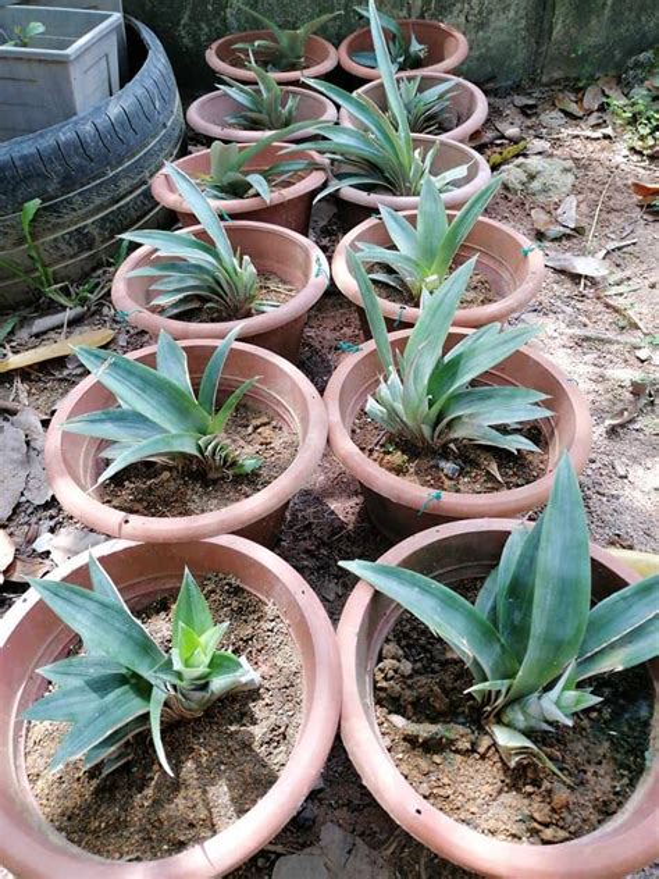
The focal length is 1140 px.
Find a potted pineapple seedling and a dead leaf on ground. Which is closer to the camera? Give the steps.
Potted pineapple seedling: pixel (451, 416), depth: about 118.7 cm
Dead leaf on ground: pixel (66, 543), depth: about 132.1 cm
Depths: 118.7 < 132.1
Answer: potted pineapple seedling
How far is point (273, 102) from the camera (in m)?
1.737
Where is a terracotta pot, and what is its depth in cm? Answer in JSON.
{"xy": [235, 518], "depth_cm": 110.1}
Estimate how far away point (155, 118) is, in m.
1.663
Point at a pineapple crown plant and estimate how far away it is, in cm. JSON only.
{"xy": [129, 669], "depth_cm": 98.5}
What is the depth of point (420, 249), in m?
1.365
